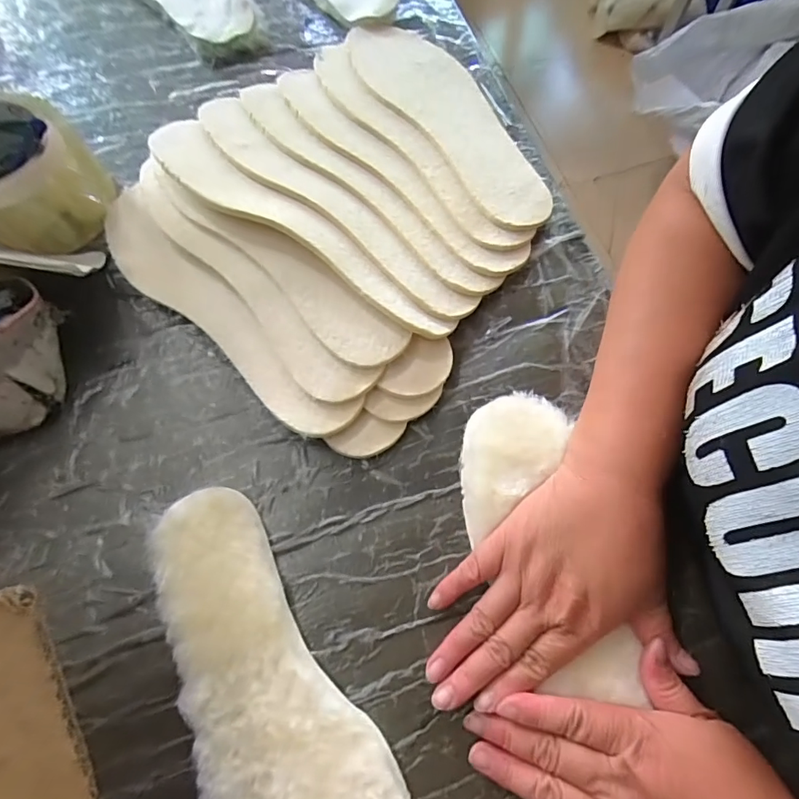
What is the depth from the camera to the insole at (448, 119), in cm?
44.0
